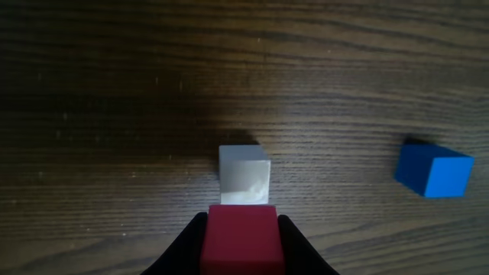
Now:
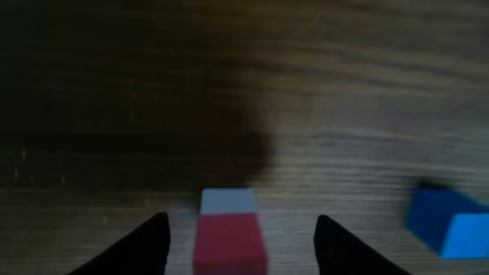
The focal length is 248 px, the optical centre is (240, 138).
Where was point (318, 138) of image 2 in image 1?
[317, 99]
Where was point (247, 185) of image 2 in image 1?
[256, 142]
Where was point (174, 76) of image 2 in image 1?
[193, 45]
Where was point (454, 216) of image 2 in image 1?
[434, 159]
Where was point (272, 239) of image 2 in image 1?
[279, 191]
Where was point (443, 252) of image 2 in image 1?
[426, 191]
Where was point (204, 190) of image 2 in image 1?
[220, 147]
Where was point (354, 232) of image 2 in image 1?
[351, 184]
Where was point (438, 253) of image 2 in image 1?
[422, 195]
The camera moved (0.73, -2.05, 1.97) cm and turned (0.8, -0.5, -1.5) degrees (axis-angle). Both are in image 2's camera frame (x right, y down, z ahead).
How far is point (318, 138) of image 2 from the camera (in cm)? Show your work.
In image 1: (317, 99)
Lens distortion: small
Corrected for the turn = (317, 99) rotated by (-0.8, 0.5, 1.5) degrees = (320, 104)
Parallax in y = 104 - 138 = -34 px
Pixels from centre = 104 - 138 = -34 px
Depth = (focal length * move down - pixels from centre * move ahead) / parallax = (248 * (-2.05) - (-34) * 1.97) / (-34) = (-508.4 - (-66.98)) / (-34) = -441.42 / (-34) = 13.0 cm
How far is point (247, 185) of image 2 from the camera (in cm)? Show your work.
In image 1: (256, 142)
Lens distortion: small
Corrected for the turn = (256, 142) rotated by (-0.8, 0.5, 1.5) degrees = (258, 146)
Parallax in y = 146 - 185 = -39 px
Pixels from centre = 146 - 138 = 8 px
Depth = (focal length * move down - pixels from centre * move ahead) / parallax = (248 * (-2.05) - 8 * 1.97) / (-39) = (-508.4 - 15.76) / (-39) = -524.16 / (-39) = 13.4 cm
